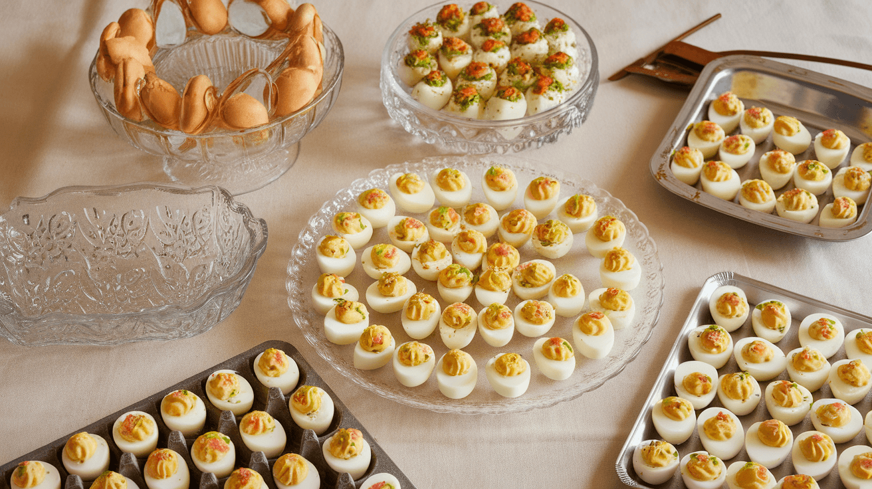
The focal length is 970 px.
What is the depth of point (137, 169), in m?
1.07
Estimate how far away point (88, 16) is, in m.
1.28
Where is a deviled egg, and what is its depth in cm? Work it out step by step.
Pixel: (760, 357)
Edge pixels: (735, 346), (784, 369)
Span in the image = sqrt((784 - 735)^2 + (369 - 346)^2) = 54 px
Physical span ≈ 4.8 cm
Depth = focal length * physical span / span in the image = 970 * 4.8 / 54 = 86.2 cm
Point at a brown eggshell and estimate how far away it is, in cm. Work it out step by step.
Pixel: (128, 88)
Edge pixels: (128, 58), (128, 117)
Span in the image = 117 - 58 = 59 px
Physical span ≈ 5.9 cm
Depth = focal length * physical span / span in the image = 970 * 5.9 / 59 = 97.0 cm
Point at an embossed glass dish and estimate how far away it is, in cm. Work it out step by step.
Pixel: (477, 347)
Edge pixels: (288, 292), (660, 299)
Span in the image = sqrt((660 - 288)^2 + (299 - 292)^2) = 372 px
Physical span ≈ 35.1 cm
Depth = focal length * physical span / span in the image = 970 * 35.1 / 372 = 91.5 cm
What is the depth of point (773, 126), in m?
1.09
